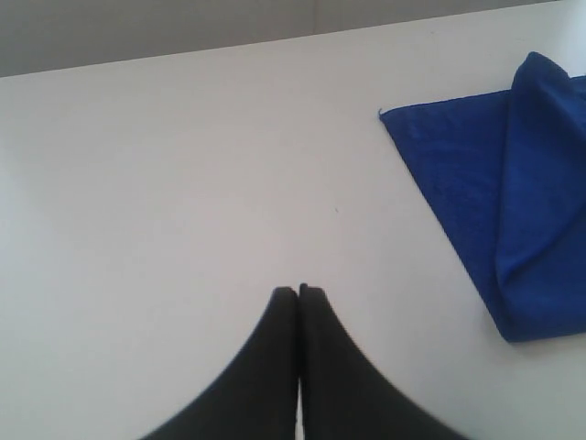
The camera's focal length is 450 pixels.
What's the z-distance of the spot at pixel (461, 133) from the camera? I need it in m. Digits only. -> 0.505
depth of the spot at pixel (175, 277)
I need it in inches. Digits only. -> 15.3
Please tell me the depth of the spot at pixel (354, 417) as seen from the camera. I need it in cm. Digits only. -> 6.4
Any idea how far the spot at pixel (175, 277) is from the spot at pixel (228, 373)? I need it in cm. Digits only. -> 32.7
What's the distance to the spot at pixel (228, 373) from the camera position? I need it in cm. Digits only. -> 7.7
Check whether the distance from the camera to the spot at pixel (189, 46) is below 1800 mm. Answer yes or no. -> Yes.
